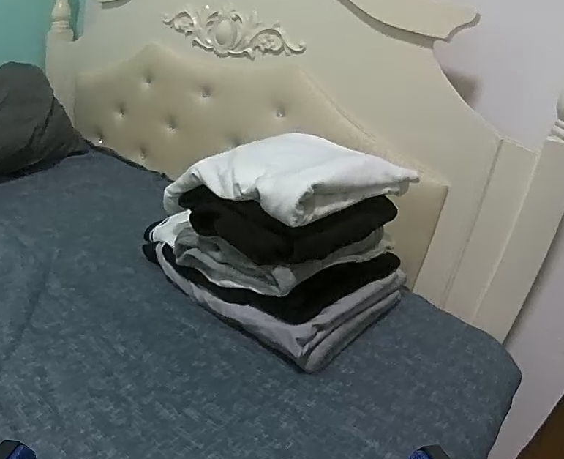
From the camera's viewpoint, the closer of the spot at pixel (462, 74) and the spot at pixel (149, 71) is the spot at pixel (462, 74).
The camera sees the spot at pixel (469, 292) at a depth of 737 mm.
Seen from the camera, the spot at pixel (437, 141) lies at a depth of 726 mm.
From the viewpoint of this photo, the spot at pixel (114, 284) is 702 mm away.
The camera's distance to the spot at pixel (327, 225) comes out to 545 mm.
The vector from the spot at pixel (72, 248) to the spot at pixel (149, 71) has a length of 516 mm.
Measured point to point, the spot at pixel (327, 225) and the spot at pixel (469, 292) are 352 mm apart.
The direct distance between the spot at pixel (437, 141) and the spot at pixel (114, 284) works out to 594 mm.
